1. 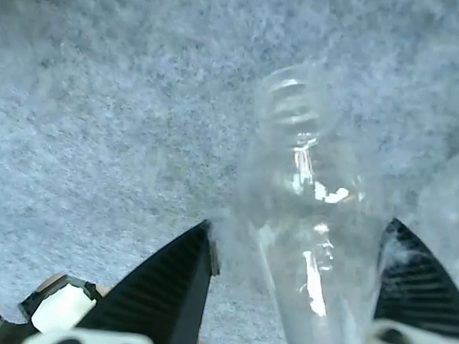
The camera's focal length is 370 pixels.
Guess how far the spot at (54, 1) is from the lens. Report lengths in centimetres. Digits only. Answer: 11.2
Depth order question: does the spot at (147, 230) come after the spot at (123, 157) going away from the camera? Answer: Yes.
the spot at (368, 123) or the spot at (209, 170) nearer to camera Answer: spot at (368, 123)
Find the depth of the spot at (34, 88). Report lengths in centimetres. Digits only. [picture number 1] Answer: 13.7
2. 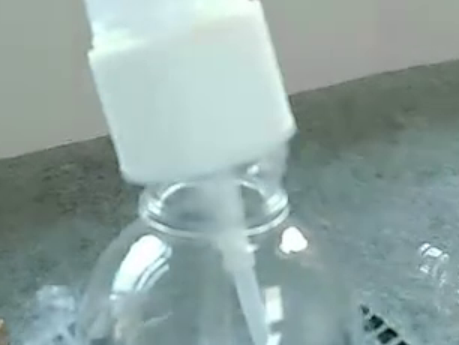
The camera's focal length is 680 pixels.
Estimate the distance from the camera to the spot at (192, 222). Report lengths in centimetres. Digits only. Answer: 8.9
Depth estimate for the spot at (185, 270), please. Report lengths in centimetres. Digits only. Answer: 9.1
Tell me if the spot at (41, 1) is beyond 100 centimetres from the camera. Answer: No.
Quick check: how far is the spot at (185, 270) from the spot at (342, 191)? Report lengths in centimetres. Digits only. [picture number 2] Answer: 36.4
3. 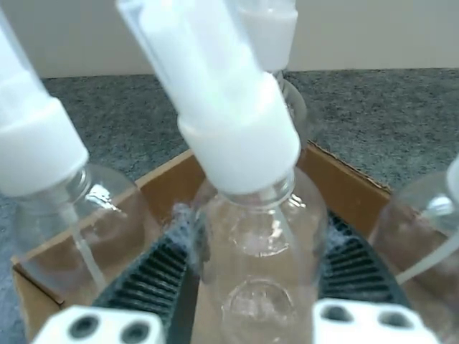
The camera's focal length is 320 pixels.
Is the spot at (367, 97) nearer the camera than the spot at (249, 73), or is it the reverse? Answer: spot at (249, 73)
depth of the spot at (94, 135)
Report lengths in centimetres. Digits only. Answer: 28.5
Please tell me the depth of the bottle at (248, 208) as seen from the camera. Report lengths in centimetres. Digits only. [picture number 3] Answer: 8.7
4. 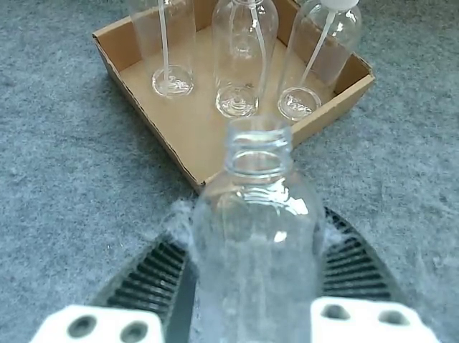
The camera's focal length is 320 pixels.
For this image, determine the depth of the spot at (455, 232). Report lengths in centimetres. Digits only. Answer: 23.4
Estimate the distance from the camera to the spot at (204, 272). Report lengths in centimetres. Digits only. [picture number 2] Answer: 9.1
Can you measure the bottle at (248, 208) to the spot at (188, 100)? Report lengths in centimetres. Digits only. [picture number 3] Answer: 3.3
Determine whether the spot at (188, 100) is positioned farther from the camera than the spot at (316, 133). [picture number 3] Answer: No.
